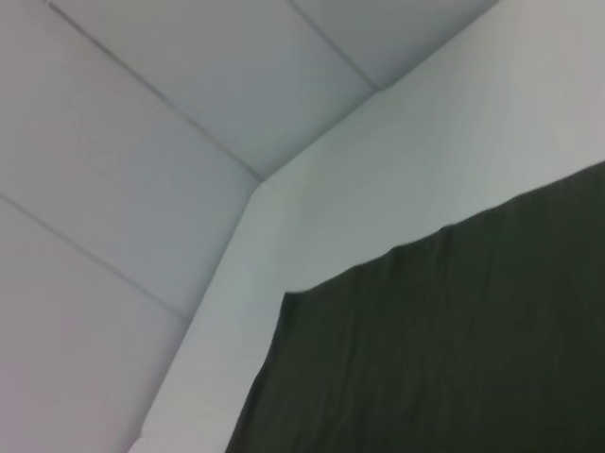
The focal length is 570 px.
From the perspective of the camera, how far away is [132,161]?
1.129 meters

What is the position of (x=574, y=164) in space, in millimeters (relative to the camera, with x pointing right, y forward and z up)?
(225, 489, 53)

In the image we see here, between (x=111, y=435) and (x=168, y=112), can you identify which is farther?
(x=168, y=112)

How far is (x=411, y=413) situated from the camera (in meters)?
0.454

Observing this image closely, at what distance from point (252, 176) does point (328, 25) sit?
42.6 cm

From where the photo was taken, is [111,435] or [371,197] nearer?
[371,197]

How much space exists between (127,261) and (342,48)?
1.786ft

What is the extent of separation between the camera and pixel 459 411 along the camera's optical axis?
41.6 centimetres

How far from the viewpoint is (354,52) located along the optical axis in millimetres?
1000

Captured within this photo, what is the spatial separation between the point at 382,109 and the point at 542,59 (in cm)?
35.0

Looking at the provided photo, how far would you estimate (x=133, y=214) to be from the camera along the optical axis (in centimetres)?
109.3

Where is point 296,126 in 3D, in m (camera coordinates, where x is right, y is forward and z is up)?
(-0.024, 1.159, 0.205)

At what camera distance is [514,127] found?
60.1 cm

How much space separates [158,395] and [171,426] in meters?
0.133

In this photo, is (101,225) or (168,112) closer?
(101,225)

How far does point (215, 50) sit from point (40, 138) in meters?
0.353

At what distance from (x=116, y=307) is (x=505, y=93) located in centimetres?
72.3

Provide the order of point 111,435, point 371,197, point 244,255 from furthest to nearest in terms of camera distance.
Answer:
point 244,255
point 111,435
point 371,197

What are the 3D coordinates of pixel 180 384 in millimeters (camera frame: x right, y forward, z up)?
(-202, 910, -248)

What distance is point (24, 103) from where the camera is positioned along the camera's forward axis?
1.037 m

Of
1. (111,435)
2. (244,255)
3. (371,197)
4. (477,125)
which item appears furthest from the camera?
(244,255)

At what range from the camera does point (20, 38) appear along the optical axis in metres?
1.075

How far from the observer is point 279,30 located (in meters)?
1.010
